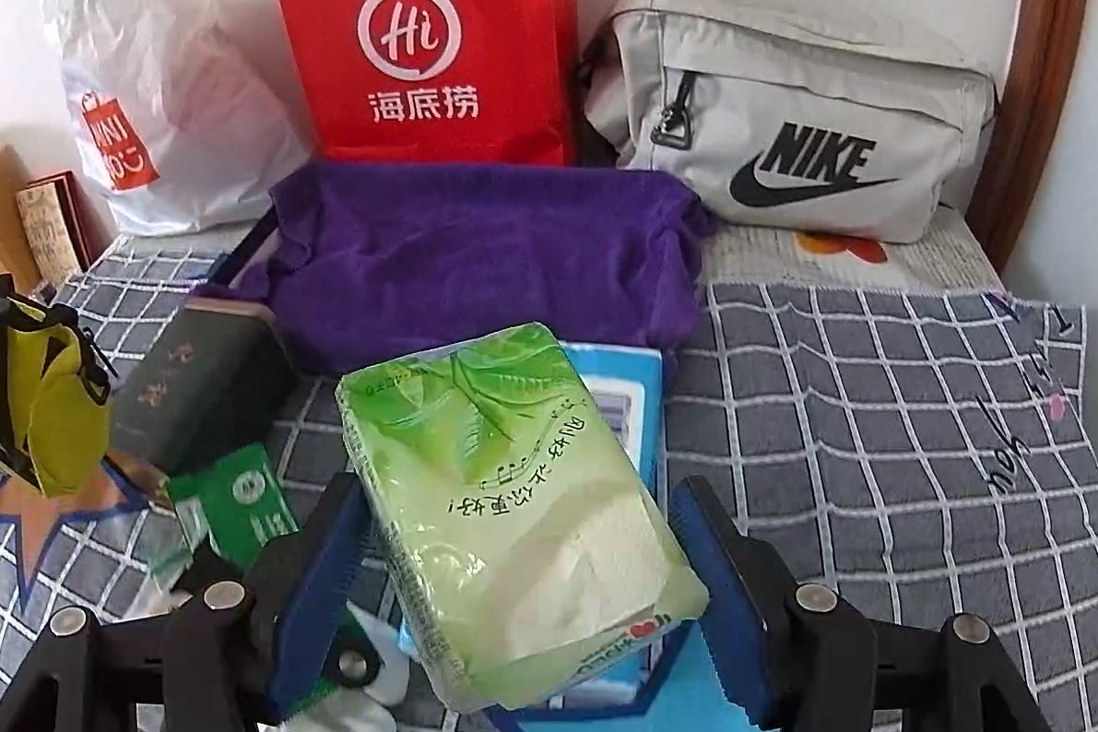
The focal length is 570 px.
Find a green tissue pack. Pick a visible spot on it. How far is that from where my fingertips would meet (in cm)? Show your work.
Where the fingertips would meet: at (525, 494), depth ≈ 12.9 cm
Green tissue pack: at (537, 561), depth ≈ 9.5 cm
Ahead = object depth - fingertip depth = 9.5 - 12.9 = -3.4 cm
Right of the fingertips ≈ 0.2 cm
Down from the fingertips ≈ 0.3 cm
Straight-line distance = √(ahead² + right² + down²) = √((-3.4)² + 0.2² + 0.3²) = 3.4 cm
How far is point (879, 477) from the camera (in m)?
0.261
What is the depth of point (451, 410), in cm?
11.4
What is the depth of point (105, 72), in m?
0.337
